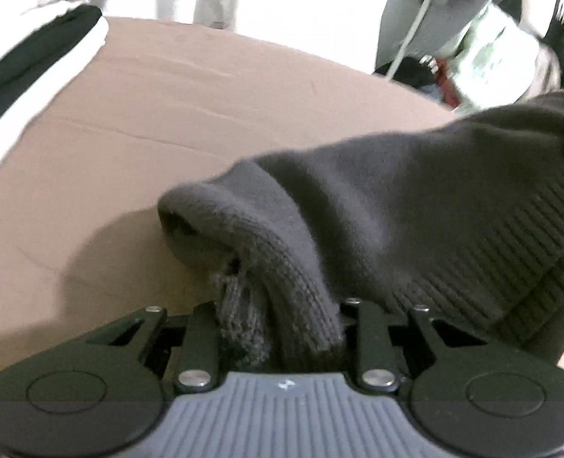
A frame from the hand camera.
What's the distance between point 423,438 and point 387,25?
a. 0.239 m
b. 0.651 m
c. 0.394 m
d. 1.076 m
d. 1.076 m
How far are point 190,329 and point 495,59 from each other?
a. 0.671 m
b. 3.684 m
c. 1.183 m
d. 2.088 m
c. 1.183 m
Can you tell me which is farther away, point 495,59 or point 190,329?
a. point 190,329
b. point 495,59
b. point 495,59
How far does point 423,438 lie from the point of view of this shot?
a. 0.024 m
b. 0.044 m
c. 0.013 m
b. 0.044 m
